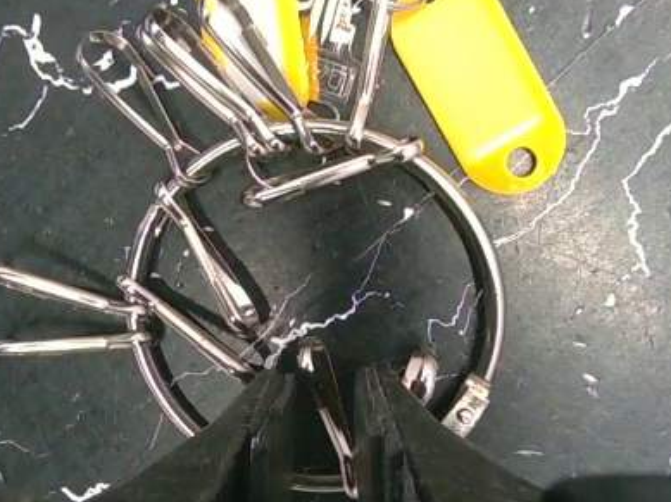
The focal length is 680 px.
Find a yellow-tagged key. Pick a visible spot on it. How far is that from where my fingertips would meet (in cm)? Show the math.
Where the fingertips would meet: at (302, 369), depth ≈ 14.9 cm
Yellow-tagged key: at (466, 61), depth ≈ 13.8 cm
Forward = object depth - fingertip depth = 13.8 - 14.9 = -1.1 cm
Right of the fingertips ≈ 3.4 cm
Down from the fingertips ≈ -6.4 cm
Distance = √(forward² + right² + down²) = √((-1.1)² + 3.4² + (-6.4)²) = 7.3 cm
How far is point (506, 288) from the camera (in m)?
0.15
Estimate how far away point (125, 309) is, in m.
0.16
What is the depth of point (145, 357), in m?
0.16
